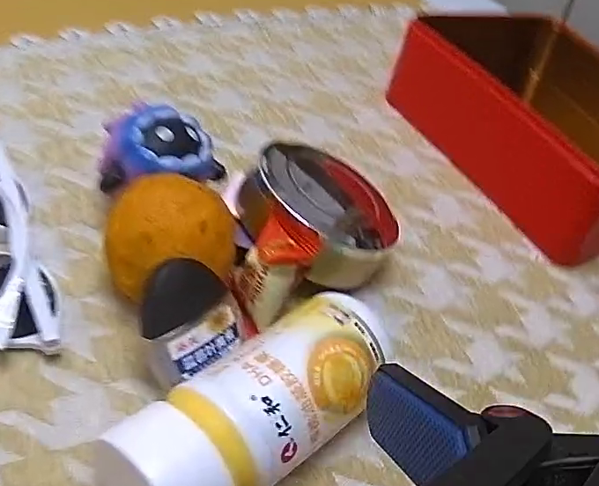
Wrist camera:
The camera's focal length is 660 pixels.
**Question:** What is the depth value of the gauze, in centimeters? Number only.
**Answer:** Not found.

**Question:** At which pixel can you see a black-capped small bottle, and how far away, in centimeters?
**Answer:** x=188, y=314, 22.3 centimetres

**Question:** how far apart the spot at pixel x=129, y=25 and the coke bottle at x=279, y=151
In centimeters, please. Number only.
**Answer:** Can't see any coke bottle.

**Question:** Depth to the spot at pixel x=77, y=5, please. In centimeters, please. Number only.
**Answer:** 44.4

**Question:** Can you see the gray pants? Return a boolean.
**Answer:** False

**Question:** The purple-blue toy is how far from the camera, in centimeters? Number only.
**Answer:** 27.6

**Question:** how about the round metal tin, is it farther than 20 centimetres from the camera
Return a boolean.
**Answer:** True

